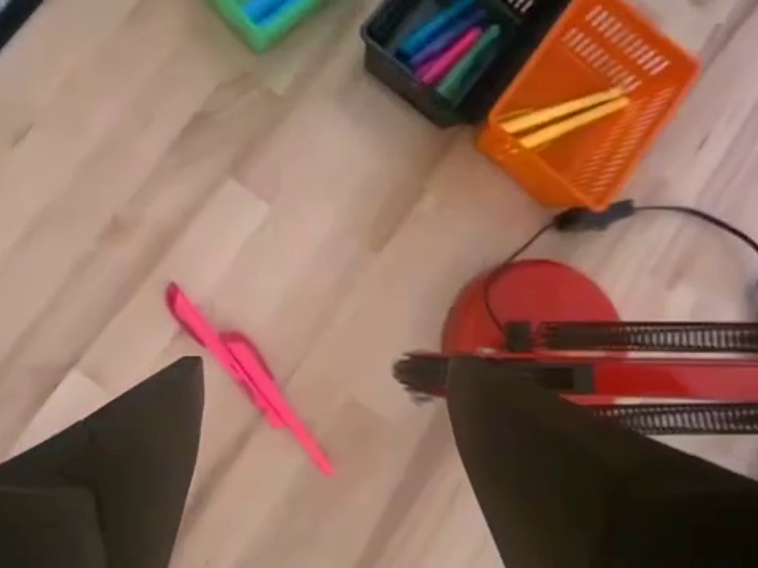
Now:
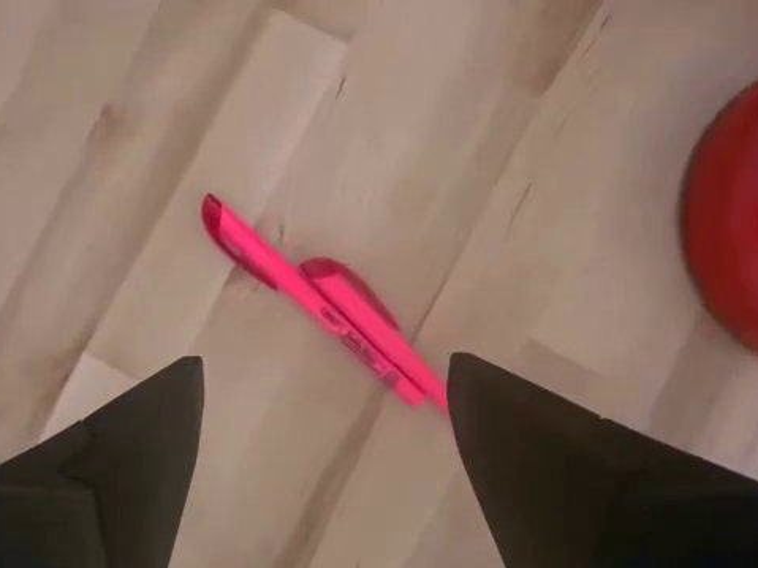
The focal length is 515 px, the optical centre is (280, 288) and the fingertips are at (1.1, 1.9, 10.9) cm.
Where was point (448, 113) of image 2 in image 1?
[322, 255]
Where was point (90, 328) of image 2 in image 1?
[79, 354]
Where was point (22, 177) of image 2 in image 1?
[52, 250]
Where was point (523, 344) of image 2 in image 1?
[346, 400]
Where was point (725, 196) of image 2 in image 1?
[460, 331]
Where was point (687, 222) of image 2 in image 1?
[444, 342]
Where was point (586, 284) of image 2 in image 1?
[387, 368]
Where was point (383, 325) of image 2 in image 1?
[265, 377]
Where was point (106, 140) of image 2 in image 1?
[111, 236]
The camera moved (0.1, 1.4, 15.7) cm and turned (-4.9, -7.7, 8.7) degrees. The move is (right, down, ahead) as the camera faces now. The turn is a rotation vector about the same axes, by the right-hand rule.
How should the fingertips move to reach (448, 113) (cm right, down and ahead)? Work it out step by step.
Match in image 1: (322, 255)
Lens distortion: small
Corrected for the turn = (322, 255) rotated by (4.9, 7.7, -8.7) degrees = (384, 198)
Disparity in y = 198 − 113 = 85 px
Pixels from centre = 198 − 288 = -90 px
Depth = (focal length × move down − pixels from centre × move ahead) ÷ disparity = (515 × 1.4 − (-90) × 15.7) ÷ 85 = (721 − (-1413)) ÷ 85 = 2134 ÷ 85 = 25.1 cm
Right of the camera = (x − centre x) × depth ÷ focal length = (448 − 280) × 25.1 ÷ 515 = 8.2 cm
Down from the camera = (y − centre y) × depth ÷ focal length = (113 − 288) × 25.1 ÷ 515 = -8.5 cm
Offset = (right, down, depth) − fingertips = (8.2, -8.5, 25.1) − (1.1, 1.9, 10.9) = (7.1, -10.4, 14.2) cm
Between the fingers? no
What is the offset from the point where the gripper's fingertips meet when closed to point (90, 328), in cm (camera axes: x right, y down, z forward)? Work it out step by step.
Match in image 1: (79, 354)
Lens distortion: small
Corrected for the turn = (79, 354) rotated by (4.9, 7.7, -8.7) degrees = (165, 331)
Disparity in x = 165 − 90 = 75 px
Pixels from centre = 165 − 280 = -115 px
Depth = (focal length × move right − pixels from centre × move ahead) ÷ disparity = (515 × 0.1 − (-115) × 15.7) ÷ 75 = (51.5 − (-1805.5)) ÷ 75 = 1857 ÷ 75 = 24.8 cm
Right of the camera = (x − centre x) × depth ÷ focal length = (90 − 280) × 24.8 ÷ 515 = -9.1 cm
Down from the camera = (y − centre y) × depth ÷ focal length = (328 − 288) × 24.8 ÷ 515 = 1.9 cm
Offset = (right, down, depth) − fingertips = (-9.1, 1.9, 24.8) − (1.1, 1.9, 10.9) = (-10.2, 0.0, 13.9) cm
Between the fingers? no
